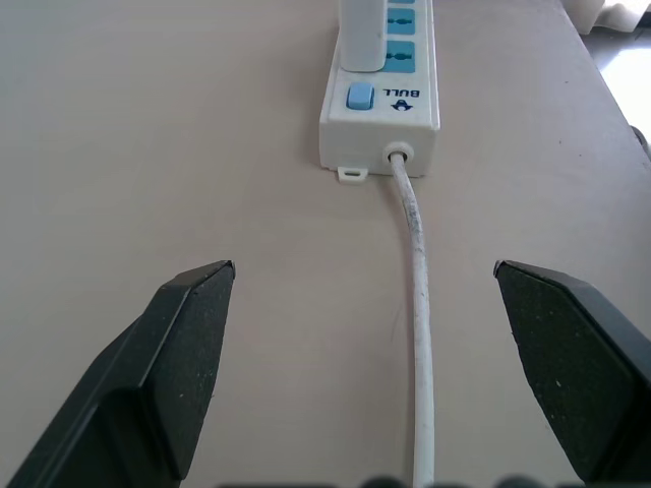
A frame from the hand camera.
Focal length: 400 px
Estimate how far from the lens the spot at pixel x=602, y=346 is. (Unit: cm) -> 6.3
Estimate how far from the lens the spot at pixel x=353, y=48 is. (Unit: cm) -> 20.1
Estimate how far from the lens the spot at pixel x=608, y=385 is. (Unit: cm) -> 6.1
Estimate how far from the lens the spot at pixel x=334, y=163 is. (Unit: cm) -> 20.2
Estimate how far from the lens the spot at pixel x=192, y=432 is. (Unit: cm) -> 7.2
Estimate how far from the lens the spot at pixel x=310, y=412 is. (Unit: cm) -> 13.4
